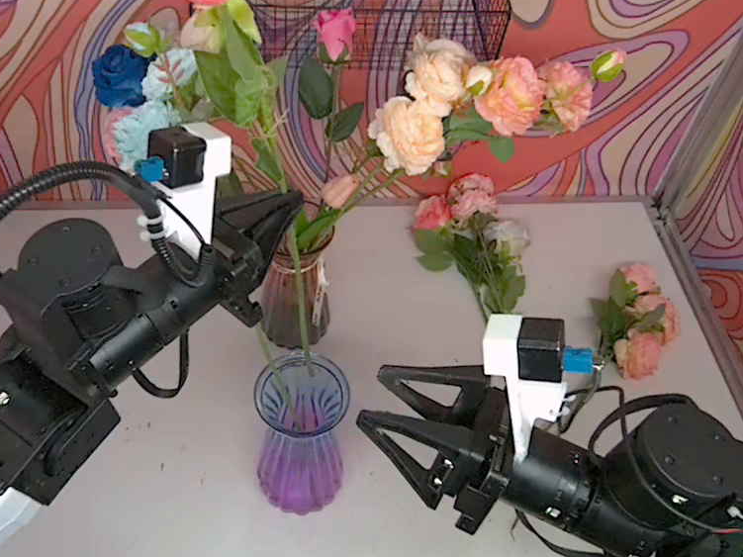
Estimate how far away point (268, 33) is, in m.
1.039
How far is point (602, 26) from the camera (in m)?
1.050
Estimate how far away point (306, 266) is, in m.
0.934
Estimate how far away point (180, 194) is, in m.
0.461
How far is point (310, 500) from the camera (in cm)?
87.6
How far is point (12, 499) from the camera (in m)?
0.428
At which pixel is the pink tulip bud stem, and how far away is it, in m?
(335, 192), 0.832 m
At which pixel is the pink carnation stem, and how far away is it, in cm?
(517, 98), 70.6 cm
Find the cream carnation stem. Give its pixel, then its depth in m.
(408, 133), 0.716 m
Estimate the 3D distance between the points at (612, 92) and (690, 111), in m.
0.138
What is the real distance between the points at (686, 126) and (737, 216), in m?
0.176
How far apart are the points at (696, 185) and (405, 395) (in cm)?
93.6
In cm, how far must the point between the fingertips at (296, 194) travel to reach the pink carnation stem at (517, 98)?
28.0
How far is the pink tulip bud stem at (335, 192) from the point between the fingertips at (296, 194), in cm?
27.3
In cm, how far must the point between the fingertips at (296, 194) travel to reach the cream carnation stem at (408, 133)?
20.2
